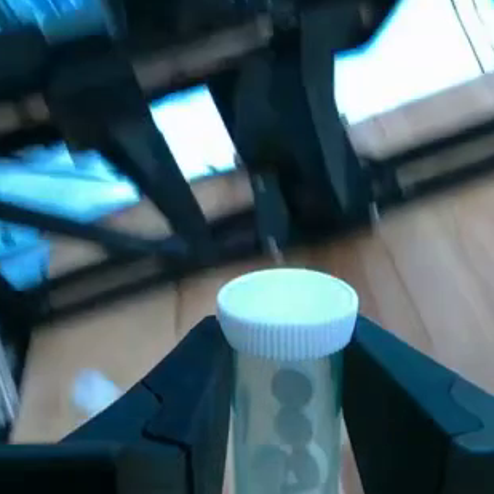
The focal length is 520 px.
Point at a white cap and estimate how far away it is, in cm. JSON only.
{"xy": [286, 307], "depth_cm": 9.4}
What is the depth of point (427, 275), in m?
0.47
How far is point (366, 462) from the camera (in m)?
0.09
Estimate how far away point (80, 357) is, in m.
0.56
